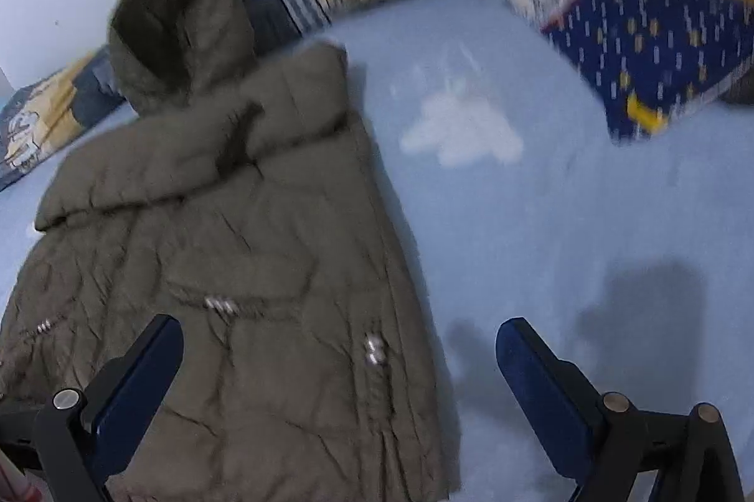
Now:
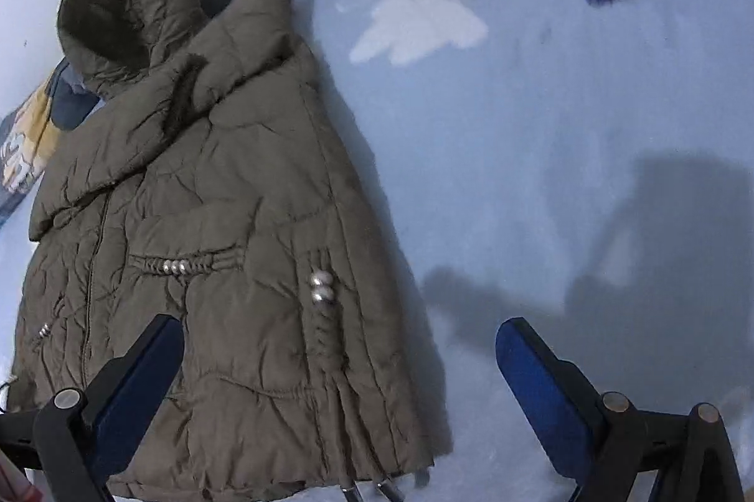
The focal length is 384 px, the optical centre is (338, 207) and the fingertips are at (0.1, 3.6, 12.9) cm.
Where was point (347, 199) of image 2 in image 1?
[399, 281]
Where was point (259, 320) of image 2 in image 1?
[315, 371]
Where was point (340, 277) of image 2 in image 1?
[390, 344]
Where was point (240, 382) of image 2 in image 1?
[291, 421]
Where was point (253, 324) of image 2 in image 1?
[309, 373]
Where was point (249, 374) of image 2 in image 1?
[301, 415]
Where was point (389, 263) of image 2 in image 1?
[427, 340]
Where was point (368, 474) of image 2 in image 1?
out of view
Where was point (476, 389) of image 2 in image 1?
[484, 443]
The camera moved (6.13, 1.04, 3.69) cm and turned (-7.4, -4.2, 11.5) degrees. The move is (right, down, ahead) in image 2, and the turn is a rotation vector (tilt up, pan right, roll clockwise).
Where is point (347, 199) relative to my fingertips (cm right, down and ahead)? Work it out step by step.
In image 1: (399, 281)
Lens distortion: small
With the camera's turn undone = (399, 281) rotated by (7.4, 4.2, -11.5) degrees = (436, 215)
Shift in x = 436 - 347 = 89 px
Pixels from centre = 436 - 338 = 98 px
Depth = (focal length * move right - pixels from centre * move ahead) / shift = (384 * 6.13 - 98 * 3.69) / 89 = (2353.92 - 361.62) / 89 = 1992.3 / 89 = 22.4 cm
Right of the camera = (x - centre x) * depth / focal length = (347 - 338) * 22.4 / 384 = 0.5 cm
Down from the camera = (y - centre y) * depth / focal length = (199 - 207) * 22.4 / 384 = -0.5 cm
From the fingertips = (right, down, depth) - fingertips = (0.5, -0.5, 22.4) - (0.1, 3.6, 12.9) = (0.4, -4.1, 9.5) cm
Between the fingers? no
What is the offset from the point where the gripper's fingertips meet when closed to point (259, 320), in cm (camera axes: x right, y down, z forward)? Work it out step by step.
In image 1: (315, 371)
Lens distortion: small
With the camera's turn undone = (315, 371) rotated by (7.4, 4.2, -11.5) degrees = (370, 314)
Shift in x = 370 - 259 = 111 px
Pixels from centre = 370 - 338 = 32 px
Depth = (focal length * move right - pixels from centre * move ahead) / shift = (384 * 6.13 - 32 * 3.69) / 111 = (2353.92 - 118.08) / 111 = 2235.84 / 111 = 20.1 cm
Right of the camera: about -4.4 cm
Down from the camera: about 6.2 cm
From the fingertips = (right, down, depth) - fingertips = (-4.4, 6.2, 20.1) - (0.1, 3.6, 12.9) = (-4.5, 2.6, 7.2) cm
Between the fingers? no
